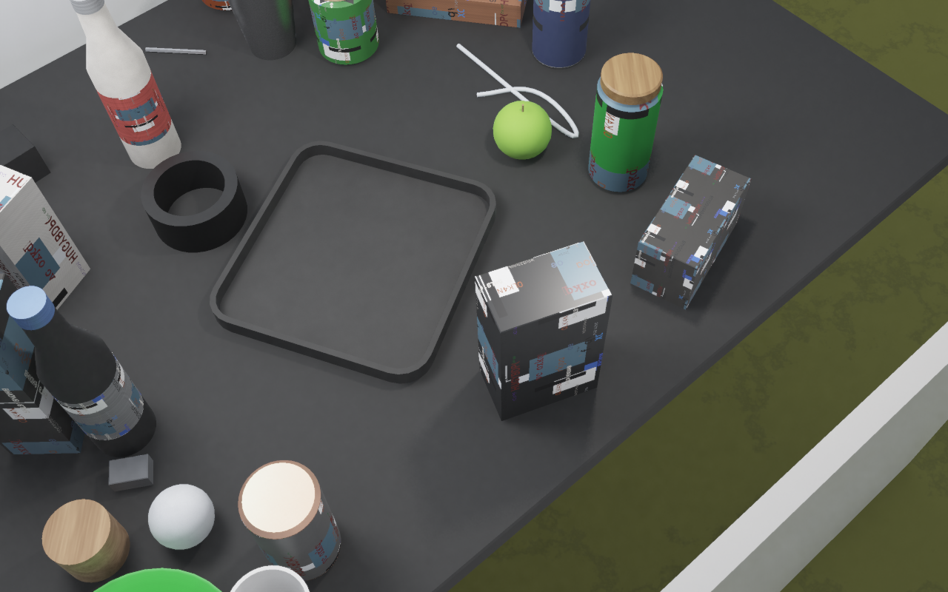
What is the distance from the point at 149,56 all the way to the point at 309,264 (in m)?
0.394

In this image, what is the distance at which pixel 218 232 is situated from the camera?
3.431ft

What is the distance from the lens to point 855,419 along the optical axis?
2.148 feet

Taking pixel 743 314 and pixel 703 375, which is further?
pixel 703 375

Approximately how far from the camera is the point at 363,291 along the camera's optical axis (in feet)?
3.355

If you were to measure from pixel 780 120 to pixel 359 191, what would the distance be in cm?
49.2

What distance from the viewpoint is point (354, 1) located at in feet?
3.691

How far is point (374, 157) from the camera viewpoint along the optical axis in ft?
3.604

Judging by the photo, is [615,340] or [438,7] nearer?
[615,340]

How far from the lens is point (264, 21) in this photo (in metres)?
1.152

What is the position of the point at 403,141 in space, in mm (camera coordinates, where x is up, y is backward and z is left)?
(179, -1136, 82)

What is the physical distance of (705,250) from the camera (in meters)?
0.950

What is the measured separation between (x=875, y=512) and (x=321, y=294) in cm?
102.8

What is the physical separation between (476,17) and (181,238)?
0.467m

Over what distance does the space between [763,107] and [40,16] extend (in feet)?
2.920

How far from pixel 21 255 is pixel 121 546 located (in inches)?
11.81

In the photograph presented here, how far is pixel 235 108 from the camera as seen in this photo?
1.171 metres

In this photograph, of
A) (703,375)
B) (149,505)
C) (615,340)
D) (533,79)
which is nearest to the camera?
(149,505)

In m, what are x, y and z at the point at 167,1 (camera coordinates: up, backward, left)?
(0.385, -1.277, 0.400)

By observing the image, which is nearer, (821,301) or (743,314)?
(743,314)

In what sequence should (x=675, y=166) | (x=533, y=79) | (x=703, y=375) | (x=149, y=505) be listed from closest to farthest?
(x=149, y=505) < (x=675, y=166) < (x=533, y=79) < (x=703, y=375)

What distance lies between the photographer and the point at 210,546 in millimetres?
884

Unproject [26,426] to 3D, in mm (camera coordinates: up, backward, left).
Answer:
(-118, -885, 404)
